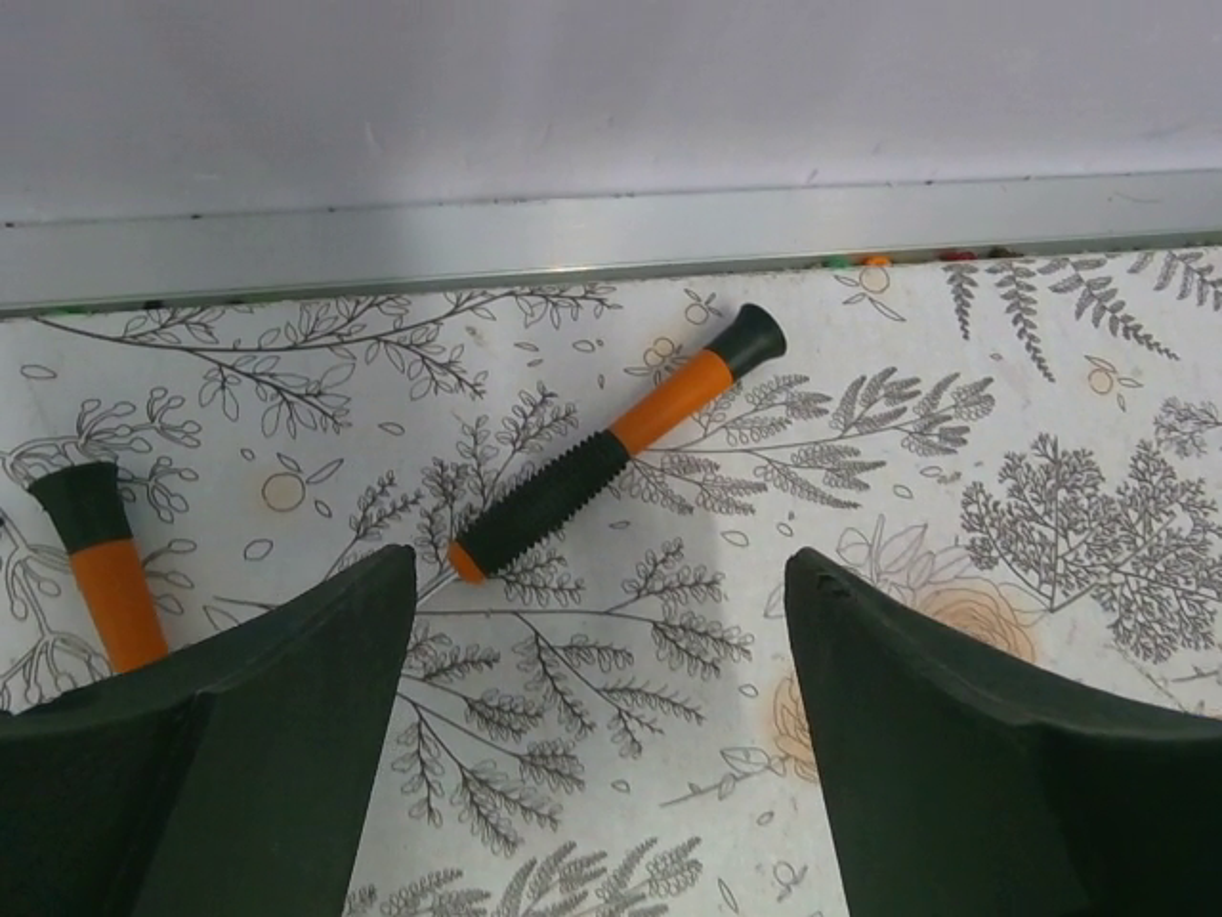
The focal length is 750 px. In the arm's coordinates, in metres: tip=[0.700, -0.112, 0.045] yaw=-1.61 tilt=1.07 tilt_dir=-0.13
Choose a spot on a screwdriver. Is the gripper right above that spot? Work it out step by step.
Screwdriver: pixel (548, 497)
Spot straight below the gripper: (578, 569)
Offset right in the picture ~ -0.008 m
Offset up in the picture ~ 0.015 m
Picture right, in the arm's axes = (cos(yaw), sin(yaw)) = (cos(-1.61), sin(-1.61)) = (-0.039, -0.999)
Picture up, in the arm's axes = (-sin(yaw), cos(yaw)) = (0.999, -0.039)
Move = offset right * picture right + offset up * picture up = -0.008 * (-0.039, -0.999) + 0.015 * (0.999, -0.039) = (0.015, 0.007) m
Goal = tip + move = (0.700, -0.112) + (0.015, 0.007) = (0.715, -0.105) m
Distance to move = sqrt(0.015**2 + 0.007**2) = 0.017 m
Lined up (within 0.02 m)? 0.017 < 0.02, so yes
